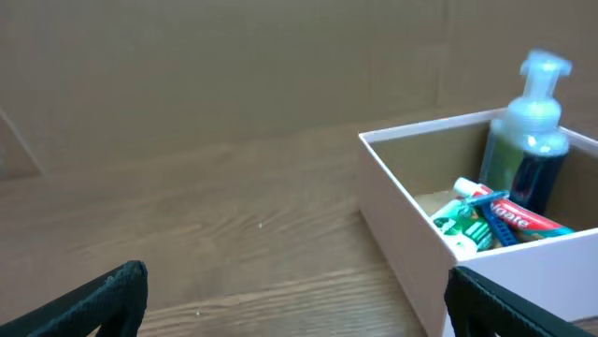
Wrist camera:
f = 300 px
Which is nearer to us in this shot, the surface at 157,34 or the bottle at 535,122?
The bottle at 535,122 is closer to the camera.

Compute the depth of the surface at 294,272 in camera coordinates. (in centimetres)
Somewhere near 30.9 cm.

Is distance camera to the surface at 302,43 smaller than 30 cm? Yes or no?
No

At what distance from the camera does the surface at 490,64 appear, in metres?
0.617 m from the camera.

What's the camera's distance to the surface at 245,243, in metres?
I'd estimate 0.354 m.

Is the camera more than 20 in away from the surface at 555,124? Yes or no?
No

